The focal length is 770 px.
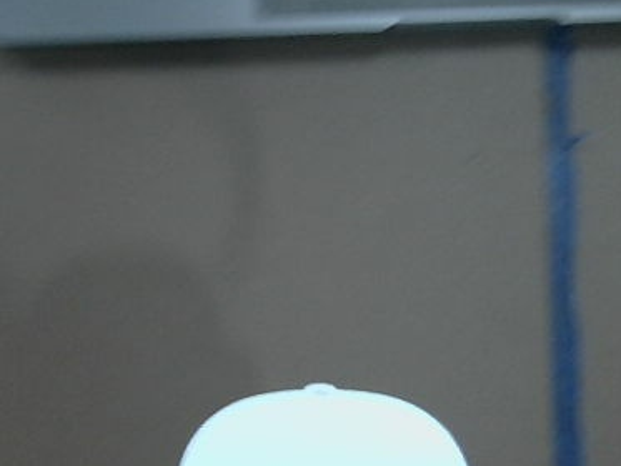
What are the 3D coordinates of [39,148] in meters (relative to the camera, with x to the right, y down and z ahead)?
(-0.087, -0.027, 0.244)

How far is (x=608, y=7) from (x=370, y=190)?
0.327 feet

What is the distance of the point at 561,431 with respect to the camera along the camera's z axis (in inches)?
10.01

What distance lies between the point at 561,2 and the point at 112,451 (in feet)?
0.676

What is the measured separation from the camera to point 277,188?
25.1cm

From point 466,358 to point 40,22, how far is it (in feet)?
0.571

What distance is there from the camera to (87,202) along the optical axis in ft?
0.802

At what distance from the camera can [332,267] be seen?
251 mm

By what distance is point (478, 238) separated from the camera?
256 millimetres

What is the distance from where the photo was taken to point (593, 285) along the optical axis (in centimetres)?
25.8

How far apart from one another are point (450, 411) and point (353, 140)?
0.093m

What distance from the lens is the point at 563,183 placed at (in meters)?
0.259

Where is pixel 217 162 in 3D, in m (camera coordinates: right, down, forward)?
(-0.030, -0.023, 0.249)

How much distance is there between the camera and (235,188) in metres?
0.249

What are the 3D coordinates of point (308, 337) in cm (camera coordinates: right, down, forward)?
(-0.1, 3.3, 24.9)

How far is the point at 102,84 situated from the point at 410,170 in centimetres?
10.4

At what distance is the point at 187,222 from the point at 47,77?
0.213 ft

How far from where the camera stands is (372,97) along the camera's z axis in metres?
0.255
